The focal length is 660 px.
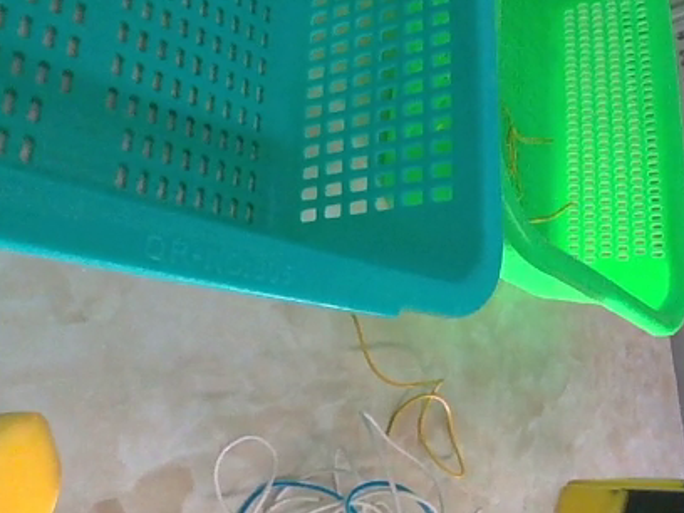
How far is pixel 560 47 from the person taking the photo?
558 mm

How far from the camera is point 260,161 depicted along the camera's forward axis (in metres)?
0.313

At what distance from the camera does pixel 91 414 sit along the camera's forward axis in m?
0.246

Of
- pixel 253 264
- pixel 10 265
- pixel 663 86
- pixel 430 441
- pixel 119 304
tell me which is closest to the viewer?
pixel 253 264

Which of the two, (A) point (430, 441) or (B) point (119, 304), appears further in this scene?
(A) point (430, 441)

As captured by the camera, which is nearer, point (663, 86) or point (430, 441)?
point (430, 441)

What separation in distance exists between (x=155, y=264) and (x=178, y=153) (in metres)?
0.137

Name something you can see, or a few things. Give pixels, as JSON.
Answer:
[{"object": "thin yellow wire", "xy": [513, 141]}]

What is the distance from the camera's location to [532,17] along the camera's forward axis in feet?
1.776

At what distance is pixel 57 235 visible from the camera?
140mm

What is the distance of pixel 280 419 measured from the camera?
30.5cm

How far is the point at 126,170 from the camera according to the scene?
0.870 ft

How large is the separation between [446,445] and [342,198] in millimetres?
174

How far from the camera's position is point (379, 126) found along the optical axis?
0.294 m

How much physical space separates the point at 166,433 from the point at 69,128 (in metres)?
0.123

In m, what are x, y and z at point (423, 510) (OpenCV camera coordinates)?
(0.044, 0.137, 0.365)

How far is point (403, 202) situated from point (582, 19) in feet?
1.249

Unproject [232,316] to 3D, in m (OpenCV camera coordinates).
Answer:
(-0.048, 0.026, 0.295)
